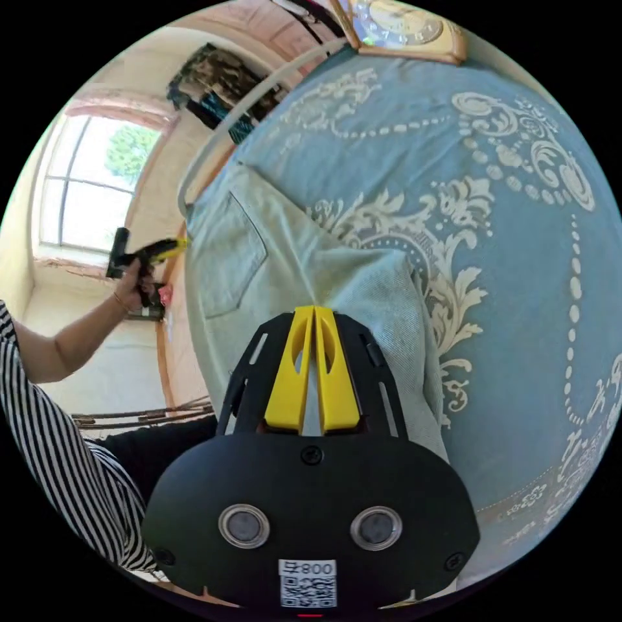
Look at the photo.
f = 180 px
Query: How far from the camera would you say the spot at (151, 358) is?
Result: 181.4 centimetres
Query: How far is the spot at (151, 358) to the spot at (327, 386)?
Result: 282.6 centimetres
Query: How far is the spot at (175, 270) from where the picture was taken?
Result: 185.3 centimetres
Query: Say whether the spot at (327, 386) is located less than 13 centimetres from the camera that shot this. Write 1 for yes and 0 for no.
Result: 1
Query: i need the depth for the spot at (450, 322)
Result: 8.6 centimetres
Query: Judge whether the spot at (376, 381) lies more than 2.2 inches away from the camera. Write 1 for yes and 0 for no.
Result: 1
